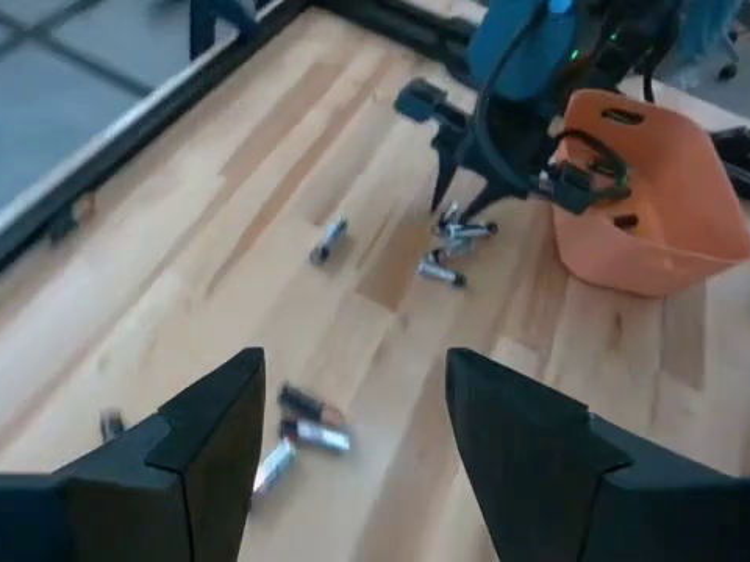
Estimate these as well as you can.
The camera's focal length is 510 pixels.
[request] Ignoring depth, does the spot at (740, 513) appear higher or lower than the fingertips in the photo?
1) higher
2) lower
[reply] 2
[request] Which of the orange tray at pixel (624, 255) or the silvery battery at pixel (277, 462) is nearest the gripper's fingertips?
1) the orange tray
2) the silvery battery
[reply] 2
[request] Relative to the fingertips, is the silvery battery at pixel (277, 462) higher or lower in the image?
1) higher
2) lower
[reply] 2
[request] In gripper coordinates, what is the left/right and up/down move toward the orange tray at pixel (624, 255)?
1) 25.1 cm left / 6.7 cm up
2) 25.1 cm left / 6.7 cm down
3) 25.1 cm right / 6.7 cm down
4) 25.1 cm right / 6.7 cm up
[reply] 3
